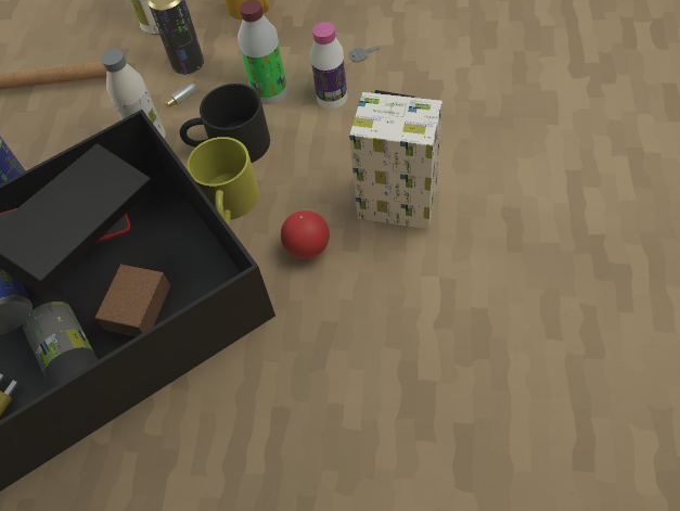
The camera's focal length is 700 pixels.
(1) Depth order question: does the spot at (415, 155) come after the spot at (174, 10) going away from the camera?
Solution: no
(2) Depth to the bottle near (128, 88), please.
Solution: 92.8 cm
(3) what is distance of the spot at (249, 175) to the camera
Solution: 91.0 cm
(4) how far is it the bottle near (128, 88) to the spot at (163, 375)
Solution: 39.3 cm
